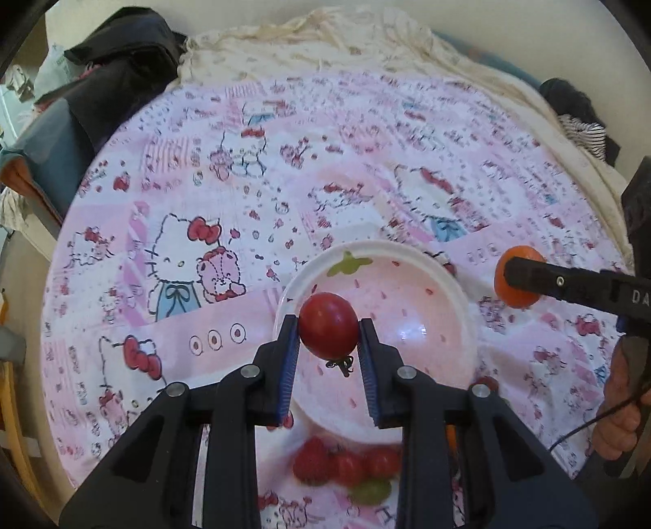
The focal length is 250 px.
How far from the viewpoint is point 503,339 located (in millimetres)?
223

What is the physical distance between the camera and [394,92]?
511mm

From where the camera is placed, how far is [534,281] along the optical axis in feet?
0.352

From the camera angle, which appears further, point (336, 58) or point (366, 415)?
point (336, 58)

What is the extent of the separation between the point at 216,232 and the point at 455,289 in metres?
0.265

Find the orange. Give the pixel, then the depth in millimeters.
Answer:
(525, 301), 120 millimeters

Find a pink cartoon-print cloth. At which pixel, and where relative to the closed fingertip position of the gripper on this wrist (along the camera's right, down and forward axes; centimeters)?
[204,203], offset (-15.1, -10.5, 14.5)

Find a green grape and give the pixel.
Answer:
(372, 492)

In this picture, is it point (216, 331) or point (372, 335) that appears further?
point (216, 331)

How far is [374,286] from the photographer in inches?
10.23

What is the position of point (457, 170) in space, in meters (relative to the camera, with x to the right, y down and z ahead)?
(0.215, -0.150, 0.354)

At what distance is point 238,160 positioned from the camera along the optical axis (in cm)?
32.5

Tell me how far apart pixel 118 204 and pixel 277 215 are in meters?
0.218

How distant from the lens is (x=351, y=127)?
387mm

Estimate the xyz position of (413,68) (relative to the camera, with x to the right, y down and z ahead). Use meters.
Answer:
(0.333, -0.736, 0.708)

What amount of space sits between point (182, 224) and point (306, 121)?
0.275m

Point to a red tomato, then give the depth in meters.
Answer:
(328, 326), 0.106 meters

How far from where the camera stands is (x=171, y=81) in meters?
0.558

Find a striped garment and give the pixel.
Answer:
[586, 131]

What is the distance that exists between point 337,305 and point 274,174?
261 mm

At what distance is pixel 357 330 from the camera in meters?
0.111

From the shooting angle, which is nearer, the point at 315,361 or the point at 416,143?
the point at 315,361
